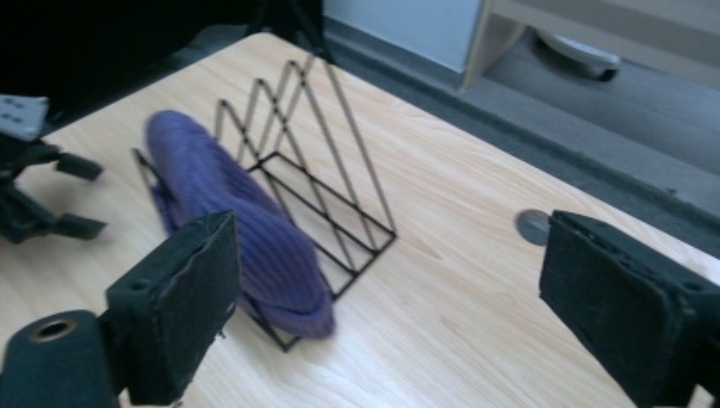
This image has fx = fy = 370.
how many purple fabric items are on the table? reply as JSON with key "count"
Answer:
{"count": 1}
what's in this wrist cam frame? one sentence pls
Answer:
A purple ribbed cloth item is draped in a black wire rack on a light wood tabletop, with dark gripper jaws in the foreground and another gripper at the left edge.
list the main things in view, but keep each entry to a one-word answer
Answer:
rack, cloth, table, grippers, floor
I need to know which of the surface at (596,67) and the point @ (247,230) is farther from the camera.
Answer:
the surface at (596,67)
